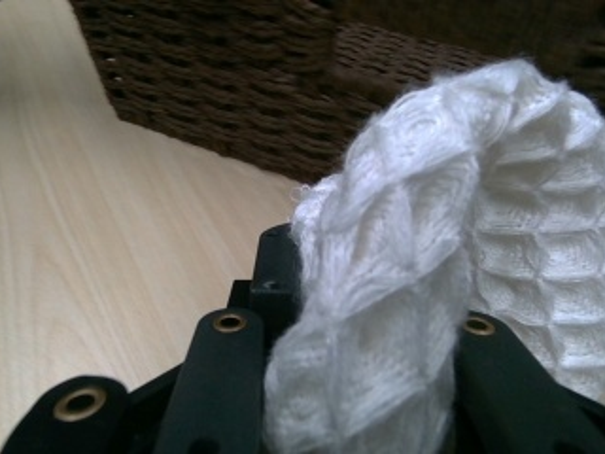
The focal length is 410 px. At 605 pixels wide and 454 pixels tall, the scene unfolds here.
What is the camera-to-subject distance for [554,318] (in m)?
0.09

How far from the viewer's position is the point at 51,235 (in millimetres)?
193

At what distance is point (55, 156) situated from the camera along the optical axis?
231 mm

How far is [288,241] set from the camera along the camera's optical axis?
0.10 m

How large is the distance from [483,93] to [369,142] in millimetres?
22

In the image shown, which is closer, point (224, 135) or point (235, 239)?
point (235, 239)

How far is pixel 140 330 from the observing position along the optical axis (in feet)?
0.54

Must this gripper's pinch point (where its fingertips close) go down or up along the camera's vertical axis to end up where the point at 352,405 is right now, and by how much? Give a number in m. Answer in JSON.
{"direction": "down", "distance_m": 0.020}

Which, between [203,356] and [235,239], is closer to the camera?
[203,356]

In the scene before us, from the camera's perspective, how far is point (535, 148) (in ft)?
0.26

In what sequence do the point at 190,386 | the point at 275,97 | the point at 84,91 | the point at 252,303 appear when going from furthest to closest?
1. the point at 84,91
2. the point at 275,97
3. the point at 252,303
4. the point at 190,386

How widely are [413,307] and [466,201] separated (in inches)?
0.74

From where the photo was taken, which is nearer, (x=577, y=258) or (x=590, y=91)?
(x=577, y=258)

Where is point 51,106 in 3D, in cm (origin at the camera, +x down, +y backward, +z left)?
(-7.9, -26.2, 16.4)

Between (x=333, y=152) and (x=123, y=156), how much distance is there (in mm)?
124

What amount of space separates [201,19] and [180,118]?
0.07m

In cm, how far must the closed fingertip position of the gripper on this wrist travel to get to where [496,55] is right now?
8.8

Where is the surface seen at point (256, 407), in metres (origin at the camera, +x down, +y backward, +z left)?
(0.025, -0.056, 0.006)

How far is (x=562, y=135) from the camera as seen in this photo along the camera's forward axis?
7.7cm

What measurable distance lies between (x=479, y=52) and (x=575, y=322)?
91 millimetres

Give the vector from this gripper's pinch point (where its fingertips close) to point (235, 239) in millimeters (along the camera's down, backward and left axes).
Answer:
(-1, -86, 38)

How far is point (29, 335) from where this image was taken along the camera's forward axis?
0.526 feet

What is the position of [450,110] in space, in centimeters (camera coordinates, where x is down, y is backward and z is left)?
(-1.9, -6.8, -2.4)

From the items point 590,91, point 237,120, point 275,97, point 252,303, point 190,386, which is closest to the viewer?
point 190,386

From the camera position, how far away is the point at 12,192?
8.30 inches

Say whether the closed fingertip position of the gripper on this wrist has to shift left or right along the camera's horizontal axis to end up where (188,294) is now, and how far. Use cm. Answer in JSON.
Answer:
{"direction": "left", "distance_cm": 5.5}

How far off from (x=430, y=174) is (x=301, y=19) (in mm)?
117
